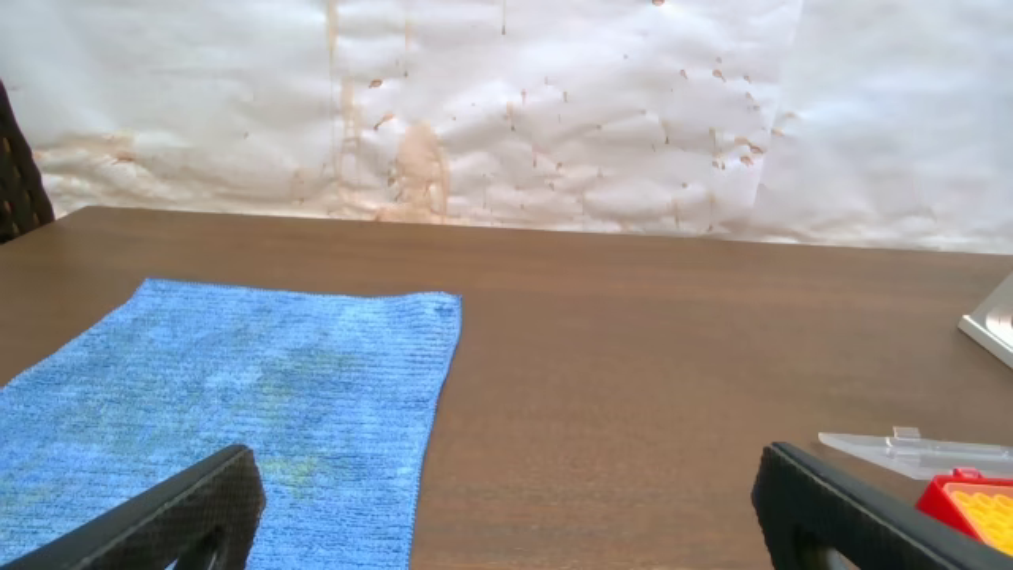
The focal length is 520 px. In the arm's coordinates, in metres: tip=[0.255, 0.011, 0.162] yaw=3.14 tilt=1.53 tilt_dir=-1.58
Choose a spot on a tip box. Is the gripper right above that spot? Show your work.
Tip box: pixel (974, 499)
Going straight down, the gripper lands: below the picture
Gap right in the picture ~ 0.217 m
Gap up in the picture ~ 0.102 m
Picture right, in the arm's axes = (cos(yaw), sin(yaw)) = (cos(3.14), sin(3.14)) = (-1.000, 0.002)
Picture up, in the arm's axes = (-sin(yaw), cos(yaw)) = (-0.002, -1.000)
Move = gap right * picture right + gap up * picture up = 0.217 * (-1.000, 0.002) + 0.102 * (-0.002, -1.000) = (-0.217, -0.102) m
Target = tip + move = (0.255, 0.011) + (-0.217, -0.102) = (0.038, -0.091) m
Length of the move = sqrt((-0.217)**2 + (-0.102)**2) = 0.240 m
Lined up (within 0.02 m)? 0.240 >= 0.02, so no
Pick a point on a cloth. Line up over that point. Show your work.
Cloth: pixel (236, 396)
Going straight down, the gripper lands: below the picture
Gap right in the picture ~ -0.181 m
Gap up in the picture ~ 0.190 m
Picture right, in the arm's axes = (cos(yaw), sin(yaw)) = (cos(3.14), sin(3.14)) = (-1.000, 0.002)
Picture up, in the arm's axes = (-sin(yaw), cos(yaw)) = (-0.002, -1.000)
Move = gap right * picture right + gap up * picture up = -0.181 * (-1.000, 0.002) + 0.190 * (-0.002, -1.000) = (0.181, -0.190) m
Target = tip + move = (0.255, 0.011) + (0.181, -0.190) = (0.436, -0.179) m
Length of the move = sqrt(0.181**2 + (-0.190)**2) = 0.262 m
Lined up already (within 0.02 m)? 0.262 >= 0.02, so no
